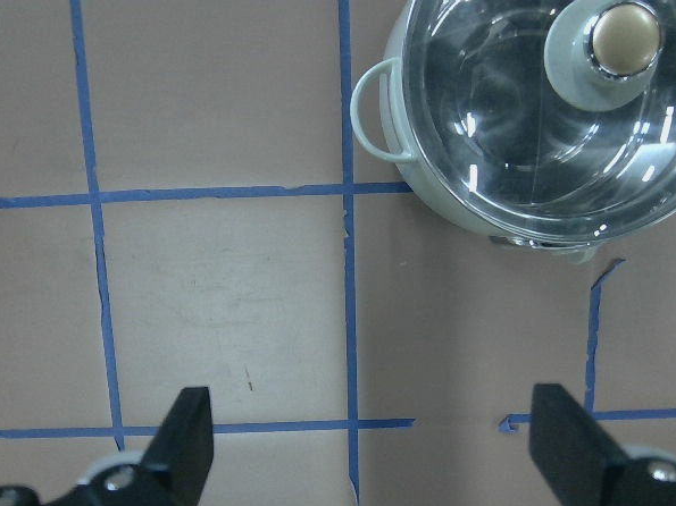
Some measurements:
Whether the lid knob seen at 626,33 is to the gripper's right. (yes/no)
Yes
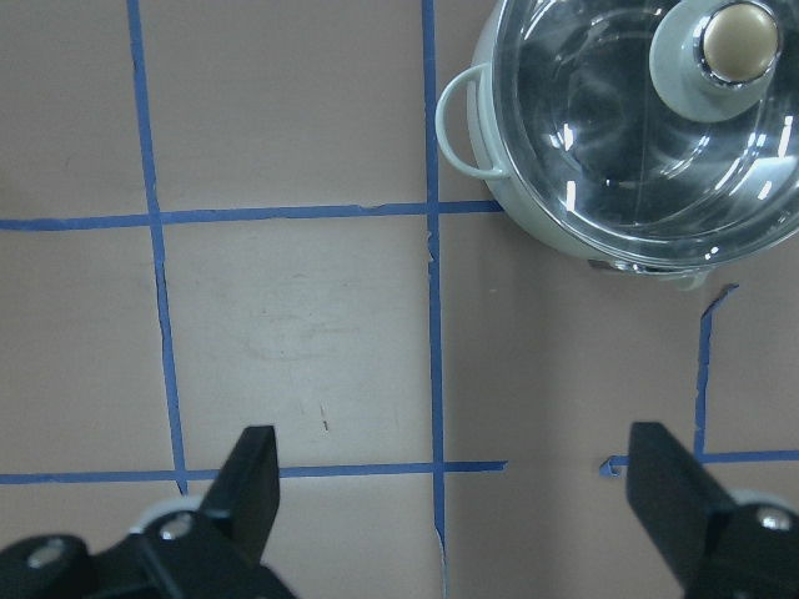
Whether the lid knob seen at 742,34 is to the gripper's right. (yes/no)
Yes
